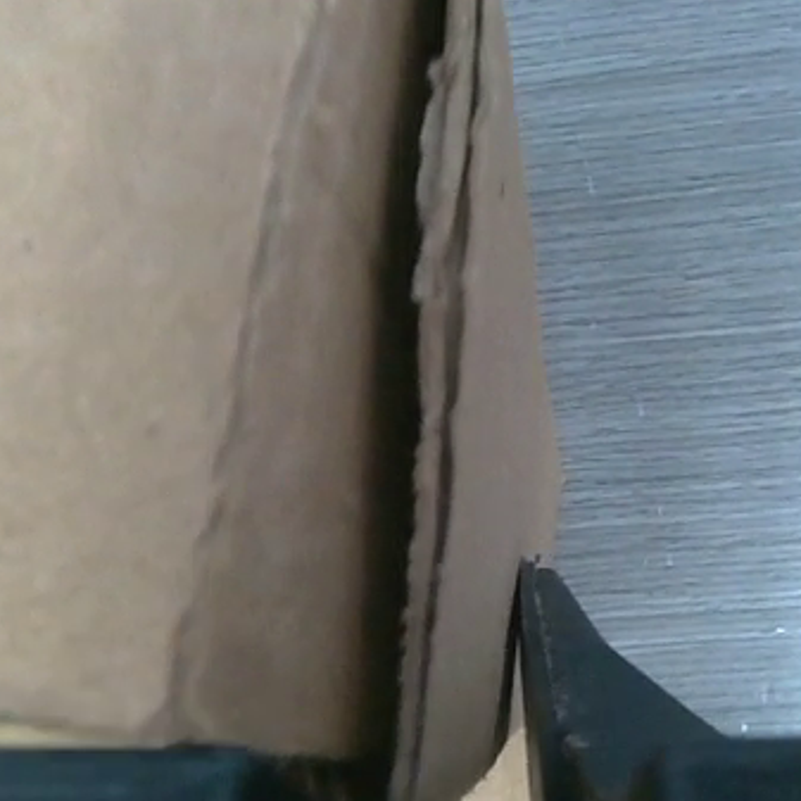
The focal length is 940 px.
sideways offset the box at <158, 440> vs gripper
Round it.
To line the gripper up with the box at <158, 440>, it needs to move 0.02 metres to the left.

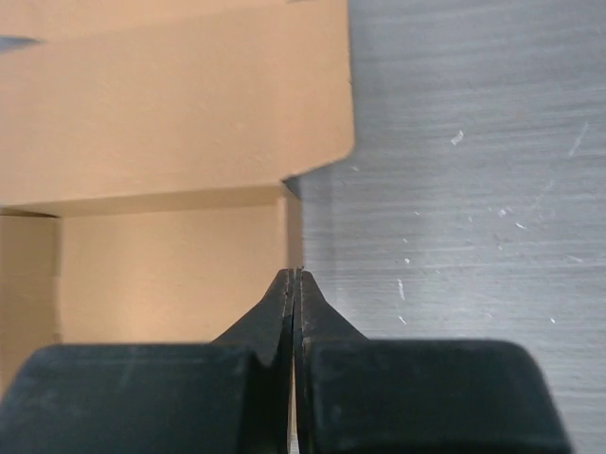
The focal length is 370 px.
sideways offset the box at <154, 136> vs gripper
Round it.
To line the gripper up with the box at <154, 136>, it needs to move 0.11 metres to the left.

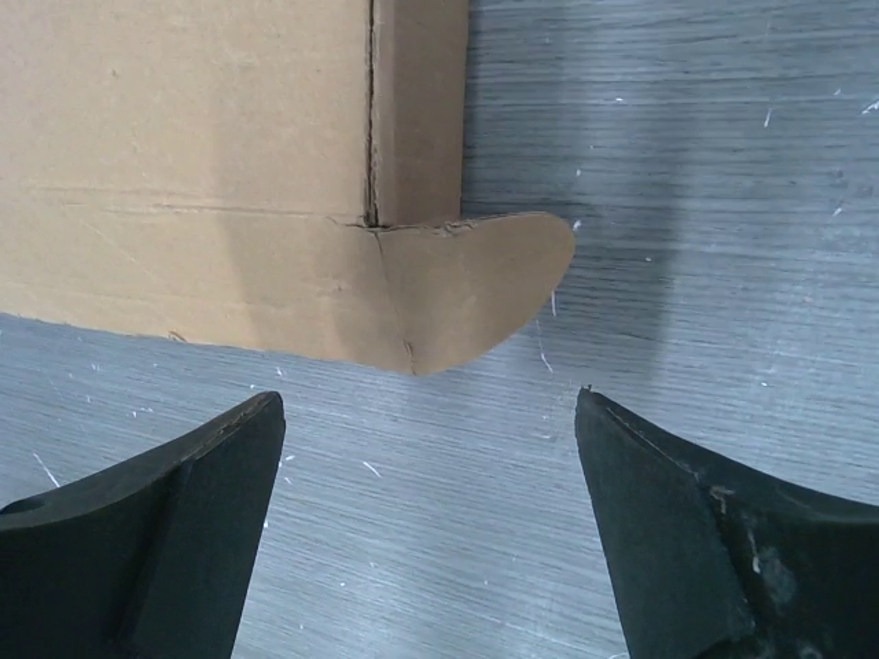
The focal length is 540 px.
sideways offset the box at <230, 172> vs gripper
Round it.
To line the gripper up with the box at <230, 172>, it needs to move 0.05 metres to the left.

